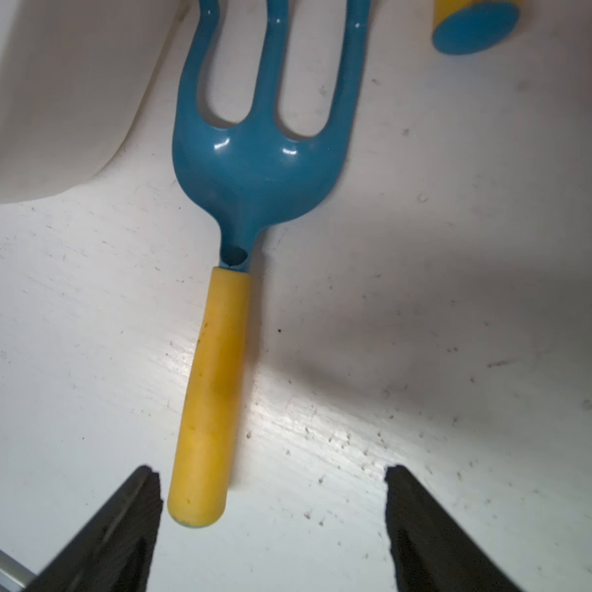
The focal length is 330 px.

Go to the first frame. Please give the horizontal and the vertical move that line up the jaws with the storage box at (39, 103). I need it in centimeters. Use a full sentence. Depth aside, aligning with the storage box at (39, 103) needs a move of 5.9 cm to the left and 9.1 cm up.
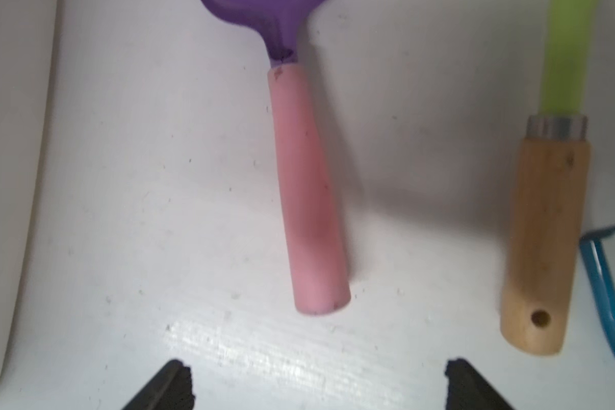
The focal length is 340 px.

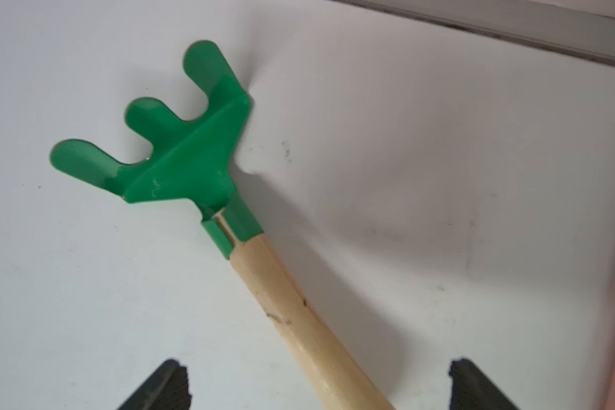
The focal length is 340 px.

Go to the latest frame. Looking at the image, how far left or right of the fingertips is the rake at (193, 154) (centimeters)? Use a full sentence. The horizontal offset in the image from the tool tip to the rake at (193, 154) is 5.2 cm to the left.
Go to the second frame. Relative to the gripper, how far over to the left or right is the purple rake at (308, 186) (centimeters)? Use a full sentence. Centering the tool tip on the purple rake at (308, 186) calls for a sideways translation of 0.2 cm to the left.
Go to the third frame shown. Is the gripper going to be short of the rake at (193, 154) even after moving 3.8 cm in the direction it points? yes
